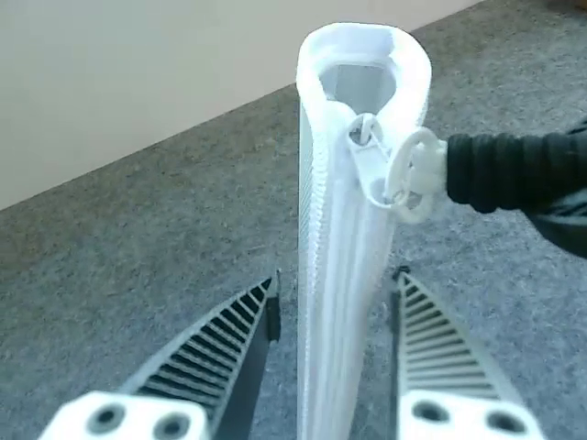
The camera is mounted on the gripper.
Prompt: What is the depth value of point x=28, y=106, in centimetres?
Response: 44.0 cm

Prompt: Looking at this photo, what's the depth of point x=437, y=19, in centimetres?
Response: 55.7 cm

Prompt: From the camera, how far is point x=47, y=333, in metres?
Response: 0.363 m

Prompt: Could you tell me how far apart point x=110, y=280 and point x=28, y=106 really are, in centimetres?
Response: 21.5 cm

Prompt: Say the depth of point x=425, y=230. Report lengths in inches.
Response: 13.5 in

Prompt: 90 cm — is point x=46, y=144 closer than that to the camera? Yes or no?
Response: yes

